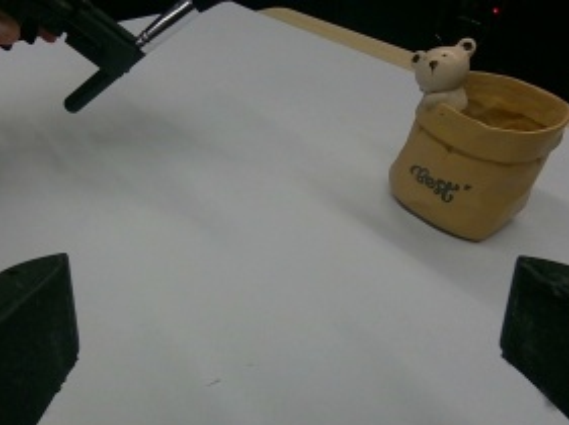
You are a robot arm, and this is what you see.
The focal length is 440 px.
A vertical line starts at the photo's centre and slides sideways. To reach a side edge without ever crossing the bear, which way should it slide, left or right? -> Left
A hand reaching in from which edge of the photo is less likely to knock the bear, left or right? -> Left
